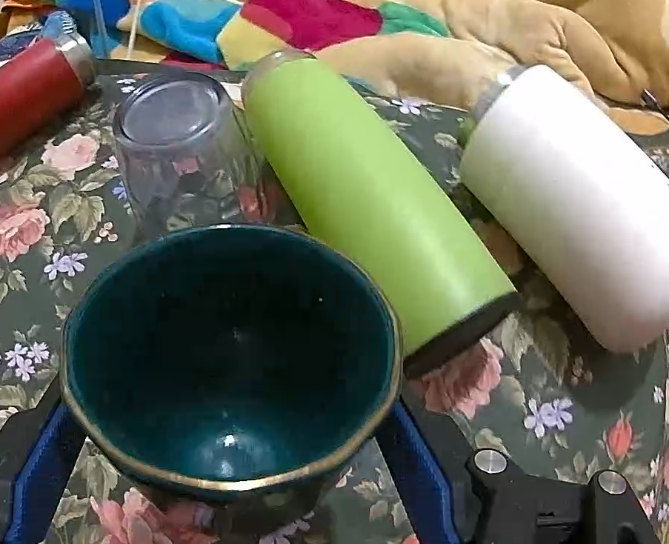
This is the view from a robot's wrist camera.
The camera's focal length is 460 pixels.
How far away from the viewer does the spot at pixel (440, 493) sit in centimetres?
approximately 7.7 centimeters
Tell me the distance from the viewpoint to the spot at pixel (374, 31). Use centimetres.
approximately 49.3 centimeters
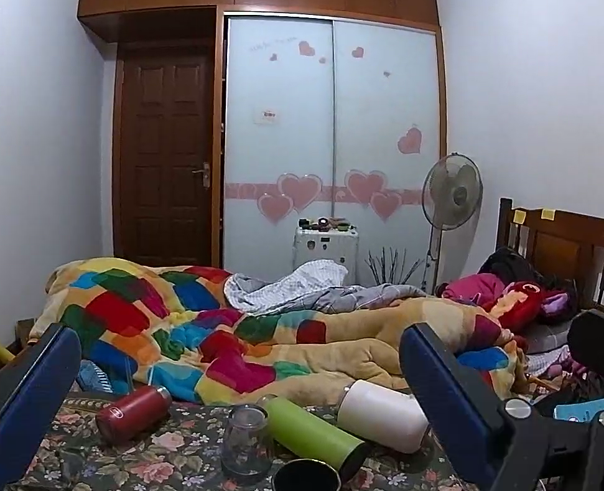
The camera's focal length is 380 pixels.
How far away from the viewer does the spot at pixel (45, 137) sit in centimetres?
approximately 178.5 centimeters
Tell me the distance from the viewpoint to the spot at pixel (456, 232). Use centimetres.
approximately 237.2 centimeters
